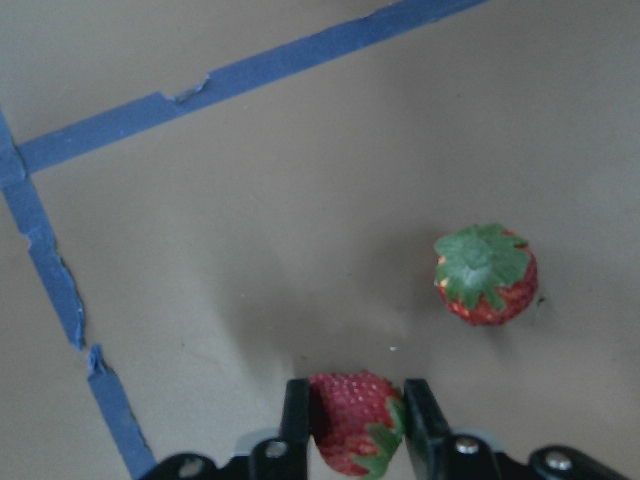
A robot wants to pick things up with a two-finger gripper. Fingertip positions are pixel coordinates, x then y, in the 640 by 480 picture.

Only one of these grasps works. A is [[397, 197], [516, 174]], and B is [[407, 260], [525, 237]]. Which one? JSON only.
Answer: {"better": "B", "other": "misses"}

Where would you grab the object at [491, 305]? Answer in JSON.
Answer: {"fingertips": [[442, 343], [499, 192]]}

